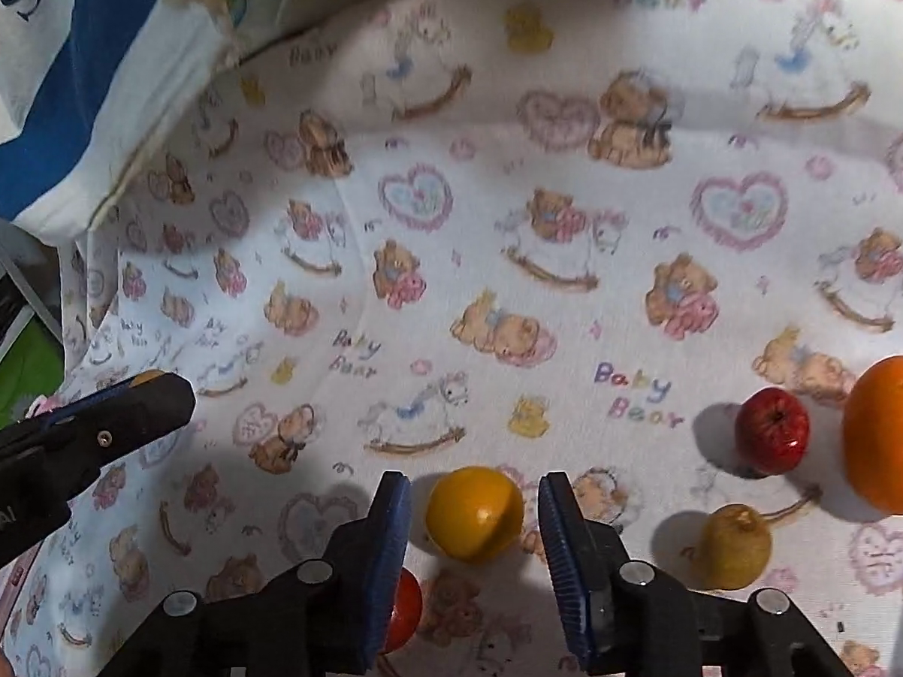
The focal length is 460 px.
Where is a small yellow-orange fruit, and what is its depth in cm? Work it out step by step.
Position in the image: (475, 515)
Edge pixels: (426, 506), (523, 522)
Span in the image = √((523 − 426)² + (522 − 506)²) = 98 px
Physical span ≈ 2.8 cm
Distance = focal length × physical span / span in the image = 460 × 2.8 / 98 = 13.1 cm
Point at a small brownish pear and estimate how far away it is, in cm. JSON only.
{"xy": [736, 547], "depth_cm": 10.0}
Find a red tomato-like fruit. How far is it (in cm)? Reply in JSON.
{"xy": [407, 611], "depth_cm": 11.6}
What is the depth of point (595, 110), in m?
0.130
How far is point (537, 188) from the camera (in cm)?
16.3
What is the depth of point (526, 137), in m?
0.148
